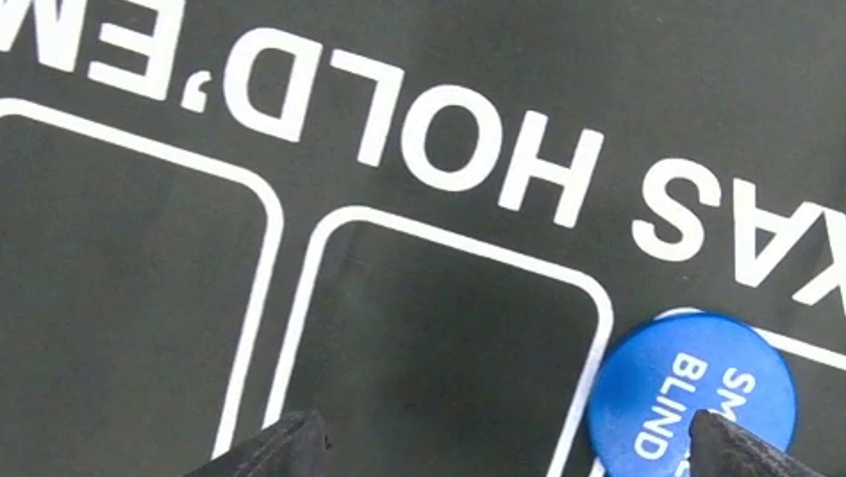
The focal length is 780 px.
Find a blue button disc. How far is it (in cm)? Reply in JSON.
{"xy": [695, 361], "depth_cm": 18.0}
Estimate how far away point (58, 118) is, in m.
0.17
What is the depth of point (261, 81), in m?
0.17
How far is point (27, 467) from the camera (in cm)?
18.8
